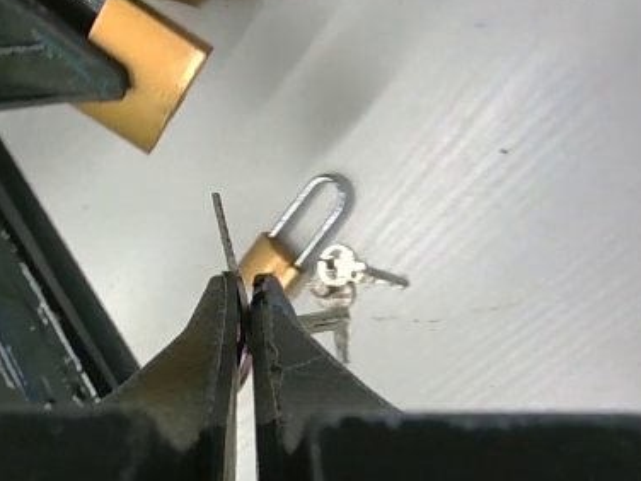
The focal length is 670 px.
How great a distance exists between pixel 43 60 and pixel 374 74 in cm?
14.8

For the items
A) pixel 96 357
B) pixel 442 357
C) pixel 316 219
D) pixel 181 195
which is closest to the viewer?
pixel 442 357

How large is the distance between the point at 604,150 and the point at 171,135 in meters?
0.232

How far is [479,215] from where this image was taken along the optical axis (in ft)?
0.950

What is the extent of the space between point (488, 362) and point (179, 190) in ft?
0.641

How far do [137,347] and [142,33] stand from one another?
0.718 ft

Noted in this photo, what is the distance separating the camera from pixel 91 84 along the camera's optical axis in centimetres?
25.8

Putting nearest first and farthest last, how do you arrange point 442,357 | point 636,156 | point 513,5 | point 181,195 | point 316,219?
point 636,156
point 513,5
point 442,357
point 316,219
point 181,195

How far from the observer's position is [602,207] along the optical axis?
264 millimetres

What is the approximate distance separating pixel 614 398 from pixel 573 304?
0.123 ft

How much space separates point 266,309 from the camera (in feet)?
0.393

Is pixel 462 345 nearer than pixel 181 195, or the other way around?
pixel 462 345

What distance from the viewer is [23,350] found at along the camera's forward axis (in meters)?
0.467

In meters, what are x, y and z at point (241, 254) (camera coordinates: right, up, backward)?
(-0.043, -0.008, -0.360)

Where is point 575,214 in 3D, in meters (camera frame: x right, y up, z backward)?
(0.099, 0.011, -0.270)

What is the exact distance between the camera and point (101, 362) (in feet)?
1.425

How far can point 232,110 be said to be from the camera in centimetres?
35.9

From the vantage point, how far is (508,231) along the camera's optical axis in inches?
11.16

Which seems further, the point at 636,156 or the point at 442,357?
the point at 442,357

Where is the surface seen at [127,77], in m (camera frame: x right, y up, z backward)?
(-0.078, 0.066, -0.260)

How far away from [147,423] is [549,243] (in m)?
0.260

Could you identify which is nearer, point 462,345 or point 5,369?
point 462,345

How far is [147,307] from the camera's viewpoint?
1.316 feet
